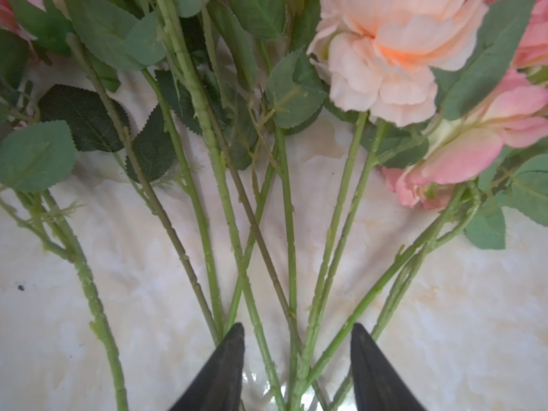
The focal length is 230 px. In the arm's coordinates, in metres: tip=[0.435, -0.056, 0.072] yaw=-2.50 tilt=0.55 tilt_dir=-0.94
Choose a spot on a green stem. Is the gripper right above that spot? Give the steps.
Green stem: pixel (202, 221)
Spot straight below the gripper: (293, 299)
Gap right in the picture ~ -0.060 m
Gap up in the picture ~ 0.046 m
Picture right, in the arm's axes = (cos(yaw), sin(yaw)) = (cos(-2.50), sin(-2.50)) = (-0.801, -0.598)
Picture up, in the arm's axes = (-sin(yaw), cos(yaw)) = (0.598, -0.801)
Move = gap right * picture right + gap up * picture up = -0.060 * (-0.801, -0.598) + 0.046 * (0.598, -0.801) = (0.076, -0.001) m
Goal = tip + move = (0.435, -0.056) + (0.076, -0.001) = (0.511, -0.057) m
Distance to move = sqrt(0.076**2 + (-0.001)**2) = 0.076 m
Lined up (within 0.02 m)? 0.076 >= 0.02, so no
